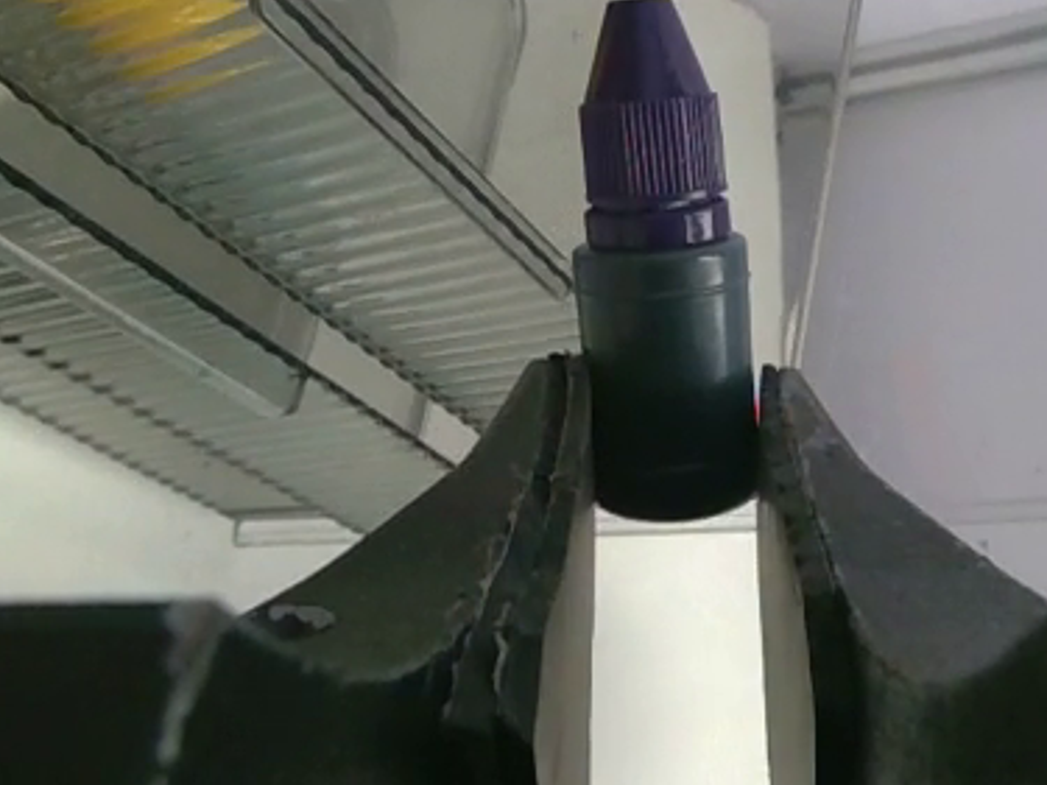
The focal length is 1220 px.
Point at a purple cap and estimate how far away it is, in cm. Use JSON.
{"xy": [651, 143], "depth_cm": 12.5}
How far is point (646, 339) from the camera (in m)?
0.127
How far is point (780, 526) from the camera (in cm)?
9.6
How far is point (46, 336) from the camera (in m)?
0.228
